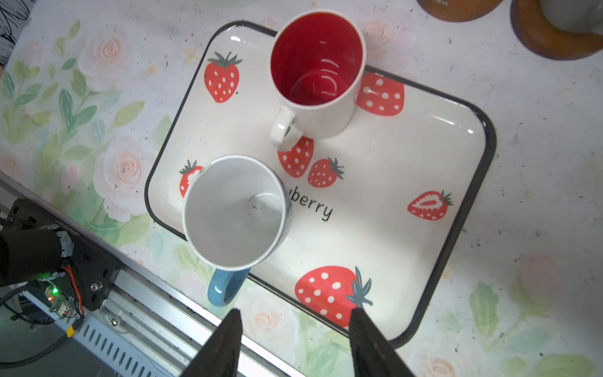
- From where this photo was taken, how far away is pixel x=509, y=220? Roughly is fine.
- Roughly 23 cm from the viewpoint.
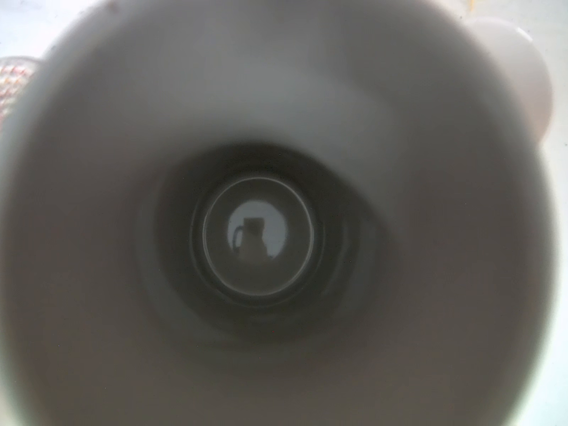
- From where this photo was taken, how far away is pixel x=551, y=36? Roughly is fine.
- Roughly 27 cm from the viewpoint.
